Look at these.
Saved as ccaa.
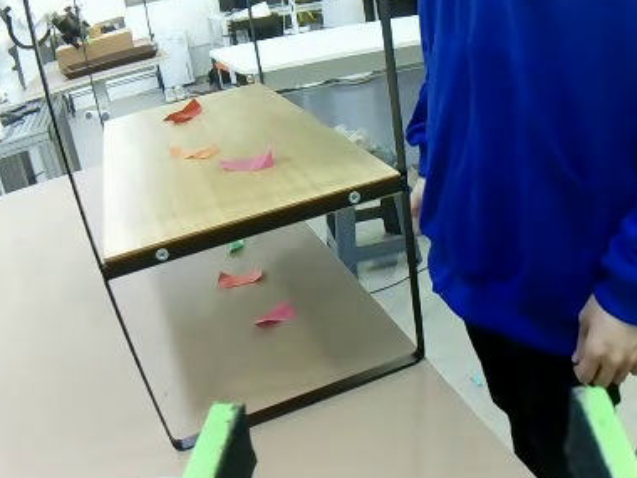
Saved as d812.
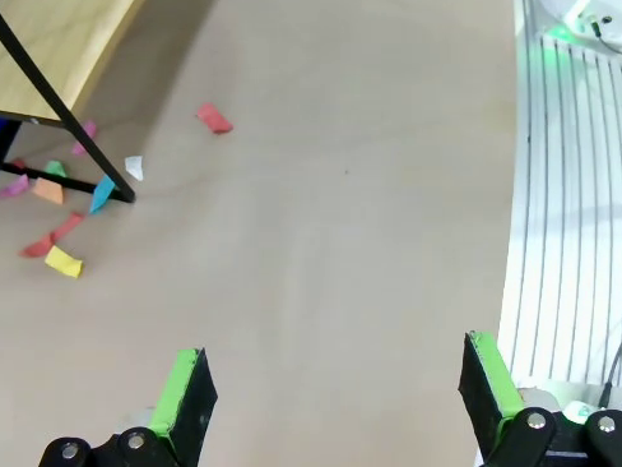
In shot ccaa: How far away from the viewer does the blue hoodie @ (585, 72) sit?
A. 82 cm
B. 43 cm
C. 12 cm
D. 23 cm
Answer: B
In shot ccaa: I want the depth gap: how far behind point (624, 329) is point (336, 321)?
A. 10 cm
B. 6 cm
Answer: A
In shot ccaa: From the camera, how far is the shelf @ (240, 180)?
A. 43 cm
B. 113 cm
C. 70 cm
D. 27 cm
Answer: A
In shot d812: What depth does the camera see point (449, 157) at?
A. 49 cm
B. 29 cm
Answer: A
